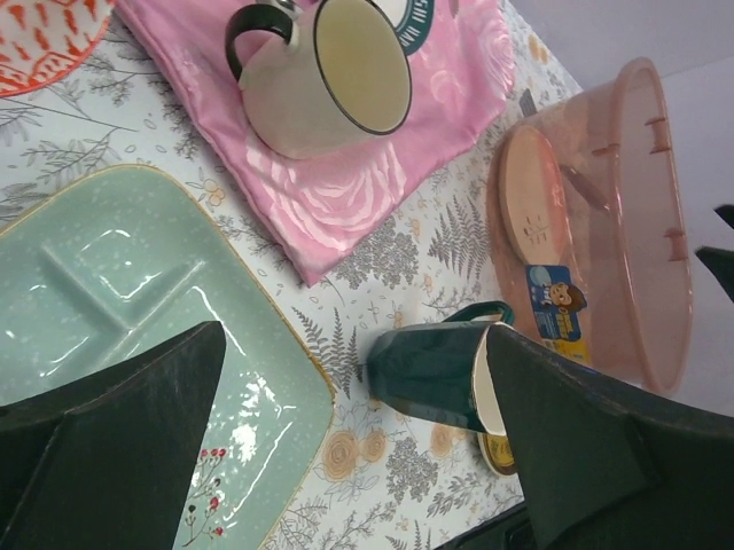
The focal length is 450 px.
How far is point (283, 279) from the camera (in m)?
0.33
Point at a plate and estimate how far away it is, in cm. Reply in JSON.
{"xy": [118, 264], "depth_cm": 22.9}
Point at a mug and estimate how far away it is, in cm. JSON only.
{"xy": [327, 86], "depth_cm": 25.4}
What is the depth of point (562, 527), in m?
0.10
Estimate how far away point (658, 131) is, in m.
0.63
